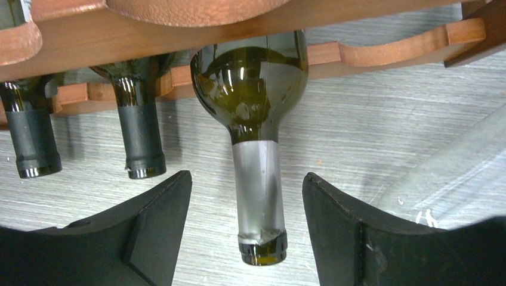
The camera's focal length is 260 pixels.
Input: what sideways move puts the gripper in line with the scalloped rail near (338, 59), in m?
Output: Right: 0.064 m.
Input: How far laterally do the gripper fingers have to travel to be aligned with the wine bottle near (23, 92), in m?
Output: Left: 0.175 m.
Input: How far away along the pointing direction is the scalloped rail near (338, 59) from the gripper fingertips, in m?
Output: 0.076 m.
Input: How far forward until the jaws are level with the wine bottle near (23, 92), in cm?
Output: 8.0 cm.
